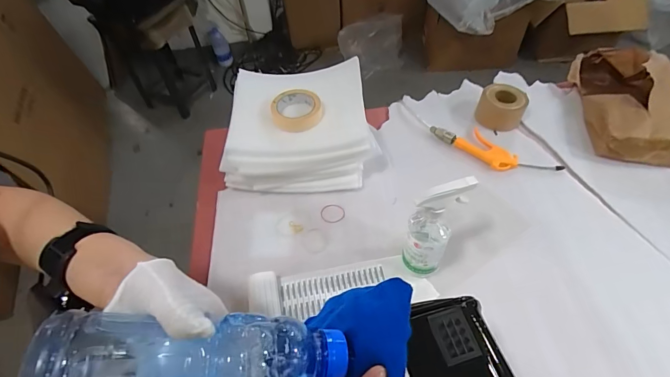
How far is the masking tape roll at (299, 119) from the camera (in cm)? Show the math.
Opposite edges: (270, 110), (323, 110)
True size ~ 11.1 cm
Apparent size = 323 - 270 = 53 px
Focal length ~ 370 px
Depth = focal length * true size / apparent size = 370 * 11.1 / 53 = 77.5 cm
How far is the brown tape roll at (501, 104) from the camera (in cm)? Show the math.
Opposite edges: (511, 85), (491, 130)
True size ~ 11.8 cm
Apparent size = sqrt((511 - 491)**2 + (130 - 85)**2) = 49 px
Depth = focal length * true size / apparent size = 370 * 11.8 / 49 = 89.1 cm
